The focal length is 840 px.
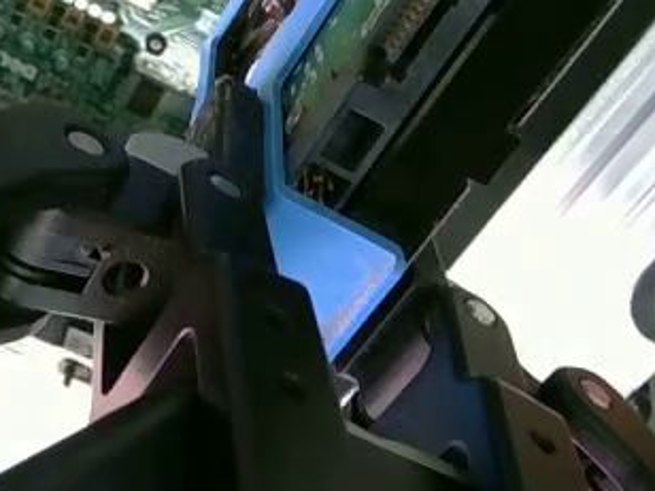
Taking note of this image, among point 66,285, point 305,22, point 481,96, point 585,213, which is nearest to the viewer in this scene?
point 66,285

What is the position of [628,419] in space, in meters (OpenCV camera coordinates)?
(0.041, 0.024, 0.120)

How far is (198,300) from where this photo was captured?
0.092m

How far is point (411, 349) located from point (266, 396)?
54mm

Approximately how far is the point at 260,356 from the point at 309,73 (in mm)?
77

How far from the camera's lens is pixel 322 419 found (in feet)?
0.264

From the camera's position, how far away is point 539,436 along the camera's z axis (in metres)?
0.098

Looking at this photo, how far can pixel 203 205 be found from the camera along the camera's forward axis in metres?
0.108

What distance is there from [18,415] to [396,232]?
0.507 metres

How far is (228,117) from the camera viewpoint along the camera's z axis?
14.1cm

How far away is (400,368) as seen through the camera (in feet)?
0.422

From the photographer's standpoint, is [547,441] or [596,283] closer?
[547,441]

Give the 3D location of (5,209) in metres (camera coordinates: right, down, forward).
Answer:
(-0.036, -0.004, 0.091)

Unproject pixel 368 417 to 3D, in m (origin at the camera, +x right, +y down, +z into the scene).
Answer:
(0.006, 0.026, 0.129)

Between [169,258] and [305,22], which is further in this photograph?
[305,22]

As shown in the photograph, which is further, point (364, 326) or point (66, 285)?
point (364, 326)

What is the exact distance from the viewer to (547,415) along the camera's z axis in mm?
103

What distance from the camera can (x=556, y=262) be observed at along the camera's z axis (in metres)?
0.536

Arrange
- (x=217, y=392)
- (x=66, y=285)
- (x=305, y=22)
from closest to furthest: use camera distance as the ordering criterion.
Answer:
1. (x=217, y=392)
2. (x=66, y=285)
3. (x=305, y=22)

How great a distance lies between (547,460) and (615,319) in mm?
497

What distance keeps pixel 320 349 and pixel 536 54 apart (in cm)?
6.3

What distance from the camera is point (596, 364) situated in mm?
581

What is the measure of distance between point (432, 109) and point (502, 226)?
1.307 ft
